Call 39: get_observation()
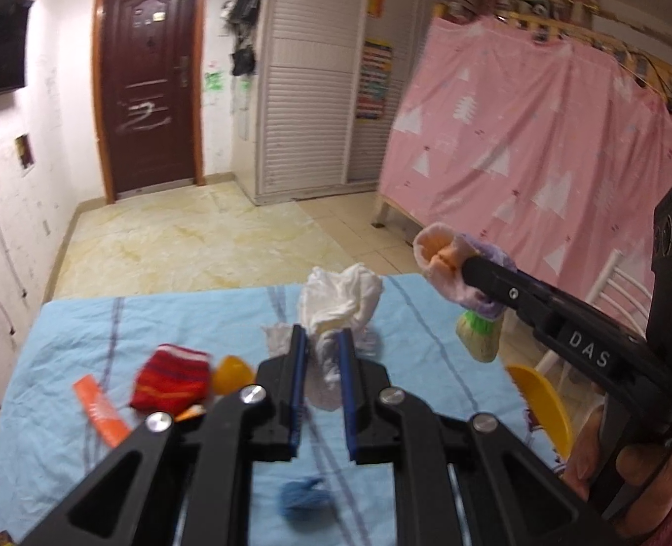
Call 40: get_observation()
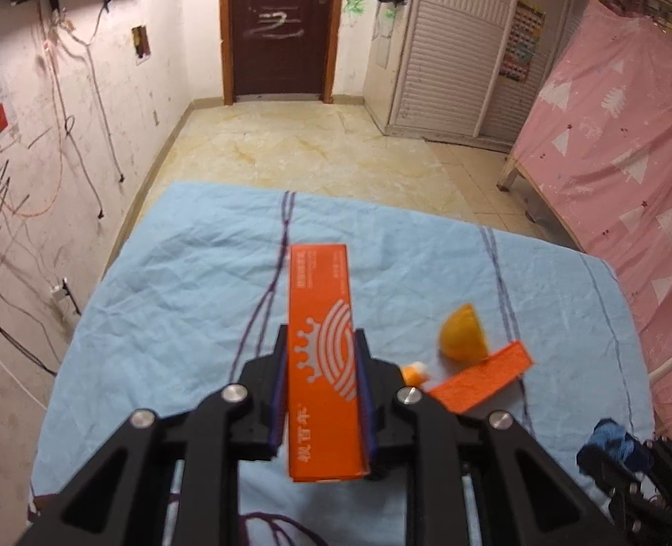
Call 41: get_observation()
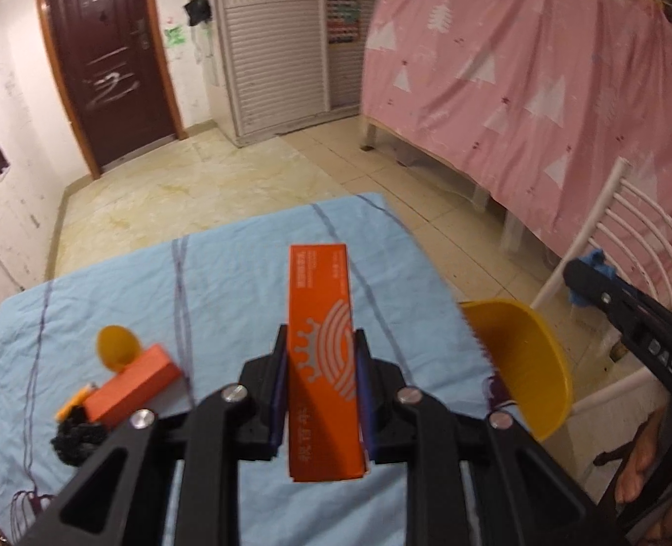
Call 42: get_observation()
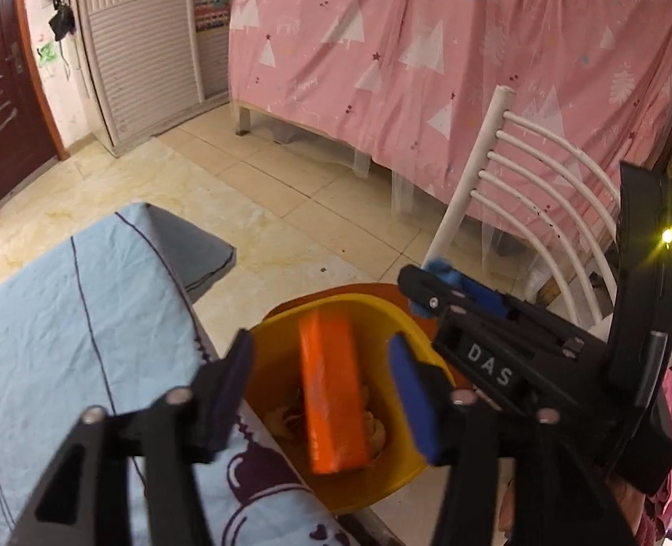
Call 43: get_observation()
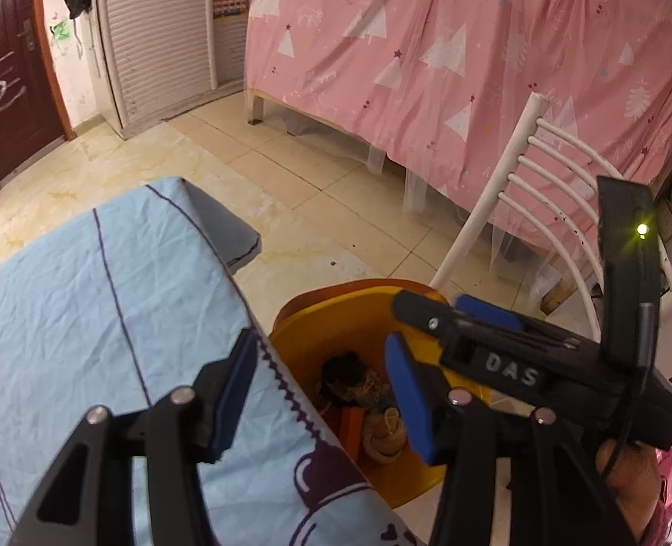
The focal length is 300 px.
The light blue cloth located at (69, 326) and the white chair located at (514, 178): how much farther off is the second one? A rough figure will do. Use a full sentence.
Seen from the camera, the white chair located at (514, 178) lies further off than the light blue cloth located at (69, 326) by about 254 millimeters.
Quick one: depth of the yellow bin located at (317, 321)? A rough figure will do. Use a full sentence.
The yellow bin located at (317, 321) is at a depth of 318 millimeters.
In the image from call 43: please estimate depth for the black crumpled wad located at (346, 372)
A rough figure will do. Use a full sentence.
The image puts the black crumpled wad located at (346, 372) at a depth of 413 millimeters.
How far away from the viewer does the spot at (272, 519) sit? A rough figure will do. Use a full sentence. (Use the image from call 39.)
The image puts the spot at (272, 519) at a depth of 169 millimeters.
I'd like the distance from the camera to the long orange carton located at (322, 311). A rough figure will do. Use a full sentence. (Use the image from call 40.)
The camera is separated from the long orange carton located at (322, 311) by 110 millimeters.
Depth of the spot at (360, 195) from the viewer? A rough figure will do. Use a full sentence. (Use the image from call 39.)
The spot at (360, 195) appears at a camera distance of 2556 millimeters.
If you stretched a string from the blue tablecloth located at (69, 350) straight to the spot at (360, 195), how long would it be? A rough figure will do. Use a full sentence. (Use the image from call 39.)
Measured in 3D, the distance from the blue tablecloth located at (69, 350) to the spot at (360, 195) is 2494 millimeters.
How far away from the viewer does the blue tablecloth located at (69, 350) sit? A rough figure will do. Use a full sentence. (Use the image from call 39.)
In camera coordinates, the blue tablecloth located at (69, 350) has a depth of 237 millimeters.
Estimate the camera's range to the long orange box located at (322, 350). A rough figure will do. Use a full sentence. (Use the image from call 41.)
The long orange box located at (322, 350) sits 103 millimeters from the camera.
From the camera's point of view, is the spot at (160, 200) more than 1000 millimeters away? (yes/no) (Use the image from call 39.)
yes
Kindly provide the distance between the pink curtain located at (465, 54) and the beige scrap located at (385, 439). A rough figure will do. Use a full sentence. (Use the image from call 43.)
The real-world distance between the pink curtain located at (465, 54) and the beige scrap located at (385, 439) is approximately 1199 millimeters.
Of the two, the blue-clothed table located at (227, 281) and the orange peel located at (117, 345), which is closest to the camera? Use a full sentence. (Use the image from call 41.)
Weighing the blue-clothed table located at (227, 281) against the orange peel located at (117, 345) for camera distance, the nearer is the orange peel.
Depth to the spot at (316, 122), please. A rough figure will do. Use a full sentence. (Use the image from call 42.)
The spot at (316, 122) has a depth from the camera of 1312 millimeters.
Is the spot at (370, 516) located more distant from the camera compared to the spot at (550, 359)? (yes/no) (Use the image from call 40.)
no
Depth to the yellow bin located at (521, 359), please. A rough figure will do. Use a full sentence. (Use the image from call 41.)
The yellow bin located at (521, 359) appears at a camera distance of 406 millimeters.
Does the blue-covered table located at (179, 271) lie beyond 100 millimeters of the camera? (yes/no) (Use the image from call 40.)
yes
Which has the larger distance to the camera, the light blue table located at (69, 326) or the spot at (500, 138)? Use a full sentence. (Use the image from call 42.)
Ranking the light blue table located at (69, 326) and the spot at (500, 138) by depth, the farther comes out as the spot at (500, 138).
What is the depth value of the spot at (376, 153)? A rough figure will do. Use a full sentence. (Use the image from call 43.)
The spot at (376, 153) appears at a camera distance of 1264 millimeters.
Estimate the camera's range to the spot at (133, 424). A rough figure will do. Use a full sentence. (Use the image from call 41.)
Relative to the camera, the spot at (133, 424) sits at a depth of 59 millimeters.
